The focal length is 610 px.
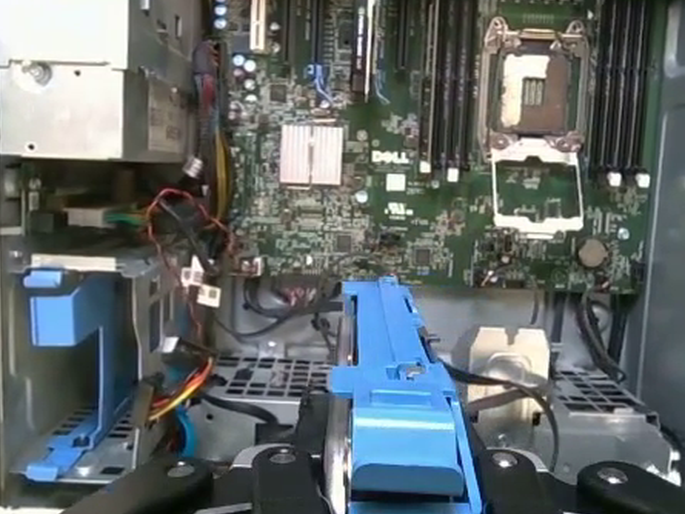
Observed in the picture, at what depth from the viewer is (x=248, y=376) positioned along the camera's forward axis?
43.0 centimetres

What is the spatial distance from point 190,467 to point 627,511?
0.229 ft

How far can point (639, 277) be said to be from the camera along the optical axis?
0.457 meters

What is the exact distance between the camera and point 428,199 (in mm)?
449

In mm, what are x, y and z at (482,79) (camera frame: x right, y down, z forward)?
(101, -128, 436)

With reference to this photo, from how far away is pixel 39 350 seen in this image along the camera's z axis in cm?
35.7

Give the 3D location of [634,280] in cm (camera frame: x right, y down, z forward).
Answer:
(21.9, 1.8, 46.0)

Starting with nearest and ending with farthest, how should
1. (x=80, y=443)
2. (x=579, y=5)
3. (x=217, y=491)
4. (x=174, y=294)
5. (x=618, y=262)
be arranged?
1. (x=217, y=491)
2. (x=80, y=443)
3. (x=174, y=294)
4. (x=579, y=5)
5. (x=618, y=262)

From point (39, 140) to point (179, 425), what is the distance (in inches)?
7.33

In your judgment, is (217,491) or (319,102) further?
(319,102)

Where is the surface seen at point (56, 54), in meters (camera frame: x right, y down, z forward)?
(-0.140, -0.099, 0.290)

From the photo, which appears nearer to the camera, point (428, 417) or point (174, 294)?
point (428, 417)

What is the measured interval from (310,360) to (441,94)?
0.729 ft

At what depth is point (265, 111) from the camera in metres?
0.439

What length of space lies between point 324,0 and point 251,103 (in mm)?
90

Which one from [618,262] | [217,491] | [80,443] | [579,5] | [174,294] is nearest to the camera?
[217,491]

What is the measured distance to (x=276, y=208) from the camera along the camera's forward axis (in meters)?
0.449

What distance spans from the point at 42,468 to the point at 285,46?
30.4 cm

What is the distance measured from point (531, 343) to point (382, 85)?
206 mm

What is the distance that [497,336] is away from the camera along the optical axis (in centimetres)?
38.0

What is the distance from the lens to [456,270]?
45.9 centimetres

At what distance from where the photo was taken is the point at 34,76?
0.292 metres

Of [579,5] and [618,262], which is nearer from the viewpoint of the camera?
[579,5]
